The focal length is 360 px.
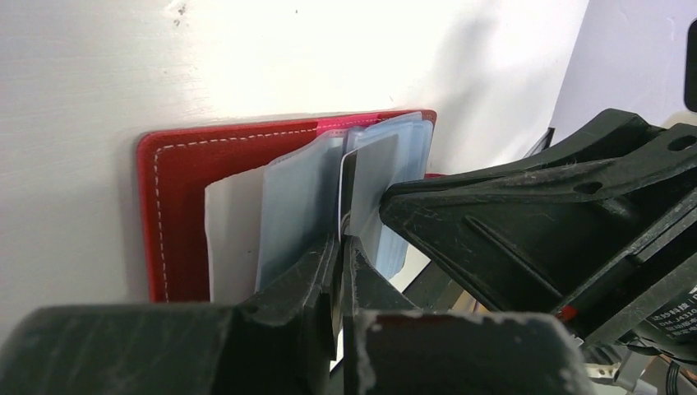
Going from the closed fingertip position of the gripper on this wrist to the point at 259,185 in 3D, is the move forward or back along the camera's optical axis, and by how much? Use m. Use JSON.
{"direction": "back", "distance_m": 0.038}

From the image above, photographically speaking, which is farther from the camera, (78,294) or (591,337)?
(591,337)

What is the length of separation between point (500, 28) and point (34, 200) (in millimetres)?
275

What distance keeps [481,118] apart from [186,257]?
25.2 cm

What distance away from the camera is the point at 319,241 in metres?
0.13

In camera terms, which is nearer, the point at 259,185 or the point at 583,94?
the point at 259,185

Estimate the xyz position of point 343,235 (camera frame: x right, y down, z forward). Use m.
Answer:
(-0.004, 0.013, 0.140)

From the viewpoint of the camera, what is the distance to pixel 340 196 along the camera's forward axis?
0.454ft

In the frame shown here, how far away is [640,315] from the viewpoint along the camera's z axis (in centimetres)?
13.5

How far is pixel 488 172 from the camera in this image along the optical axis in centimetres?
16.7

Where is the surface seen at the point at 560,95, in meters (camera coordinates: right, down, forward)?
(0.366, -0.187, 0.623)

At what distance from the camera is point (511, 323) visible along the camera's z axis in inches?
1.27

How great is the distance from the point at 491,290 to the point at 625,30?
1.973 feet

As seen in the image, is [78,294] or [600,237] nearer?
[78,294]

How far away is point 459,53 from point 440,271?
0.672 feet

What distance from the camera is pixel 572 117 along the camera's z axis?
2.058ft

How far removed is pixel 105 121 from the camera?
0.07 m

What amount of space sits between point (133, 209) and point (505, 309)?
14.4 centimetres

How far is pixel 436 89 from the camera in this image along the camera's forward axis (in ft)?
0.65

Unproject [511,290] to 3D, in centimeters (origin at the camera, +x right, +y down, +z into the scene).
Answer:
(6.9, 3.8, 15.5)

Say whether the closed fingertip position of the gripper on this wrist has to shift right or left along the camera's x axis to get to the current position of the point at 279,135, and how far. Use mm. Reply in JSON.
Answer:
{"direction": "left", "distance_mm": 18}

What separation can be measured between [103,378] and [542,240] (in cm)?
15.3

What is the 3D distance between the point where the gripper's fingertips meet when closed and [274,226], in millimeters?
38

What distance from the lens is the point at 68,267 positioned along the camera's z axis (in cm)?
7.7

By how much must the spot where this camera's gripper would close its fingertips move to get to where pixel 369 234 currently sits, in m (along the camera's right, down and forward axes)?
(0.012, -0.001, 0.021)

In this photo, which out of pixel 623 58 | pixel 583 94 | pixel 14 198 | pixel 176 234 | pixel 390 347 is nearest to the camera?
pixel 390 347

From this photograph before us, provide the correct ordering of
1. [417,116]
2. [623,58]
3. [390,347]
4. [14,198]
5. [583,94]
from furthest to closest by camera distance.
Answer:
[583,94] → [623,58] → [417,116] → [14,198] → [390,347]
